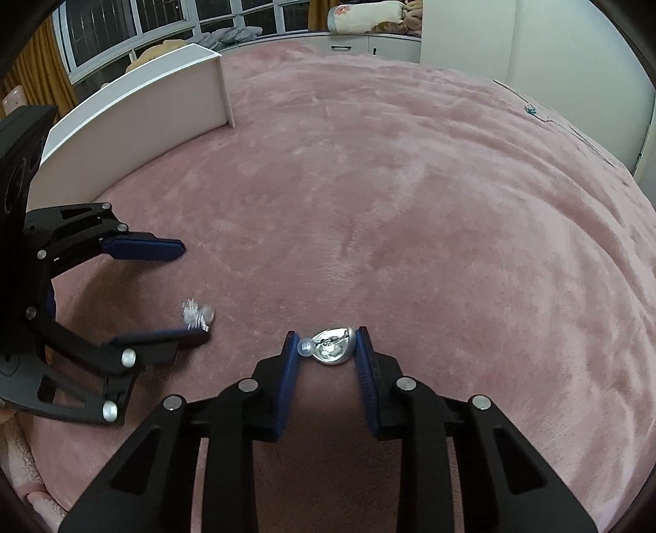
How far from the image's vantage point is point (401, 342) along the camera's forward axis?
0.112 metres

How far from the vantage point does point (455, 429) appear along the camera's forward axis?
0.062 m

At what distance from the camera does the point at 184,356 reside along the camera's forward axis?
116 mm

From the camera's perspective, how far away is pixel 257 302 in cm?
13.1

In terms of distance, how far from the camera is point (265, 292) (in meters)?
0.133

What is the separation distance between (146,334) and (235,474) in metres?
0.086

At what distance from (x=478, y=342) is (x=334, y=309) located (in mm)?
75

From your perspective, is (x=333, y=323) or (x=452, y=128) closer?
(x=333, y=323)

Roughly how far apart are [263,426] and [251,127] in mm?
275

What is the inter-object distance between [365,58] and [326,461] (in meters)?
0.708

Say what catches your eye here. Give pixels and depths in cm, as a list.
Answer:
- snowflake earring (198, 315): 12.6 cm
- pink plush blanket (390, 205): 15.9 cm
- silver teardrop earring (333, 351): 11.1 cm

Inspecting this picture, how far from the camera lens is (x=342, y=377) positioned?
107 millimetres

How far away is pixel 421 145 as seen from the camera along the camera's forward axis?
19.9cm

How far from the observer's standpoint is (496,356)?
9.9 cm

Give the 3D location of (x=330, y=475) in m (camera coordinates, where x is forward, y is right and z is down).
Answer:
(0.081, 0.001, 0.086)

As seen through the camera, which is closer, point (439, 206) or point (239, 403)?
point (239, 403)

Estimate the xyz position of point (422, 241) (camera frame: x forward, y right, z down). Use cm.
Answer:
(14.1, 5.6, -1.8)

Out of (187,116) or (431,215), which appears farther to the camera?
(187,116)
